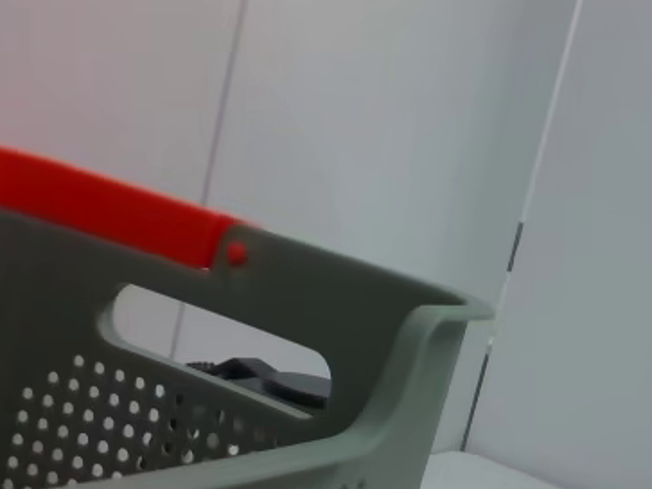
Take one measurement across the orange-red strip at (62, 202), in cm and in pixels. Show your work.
True span ≈ 2.3 cm
Endpoints: (57, 223), (71, 168)
Apparent span = √((71 − 57)² + (223 − 168)²) = 57 px
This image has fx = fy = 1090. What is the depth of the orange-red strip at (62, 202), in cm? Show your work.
Distance = focal length × true span ÷ apparent span = 1090 × 2.3 ÷ 57 = 44.0 cm
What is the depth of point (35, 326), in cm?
45.4
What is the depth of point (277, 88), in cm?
62.4
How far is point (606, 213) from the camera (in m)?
0.910
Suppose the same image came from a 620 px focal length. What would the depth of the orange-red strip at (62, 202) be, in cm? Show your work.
Distance = focal length × true span ÷ apparent span = 620 × 2.3 ÷ 57 = 25.0 cm
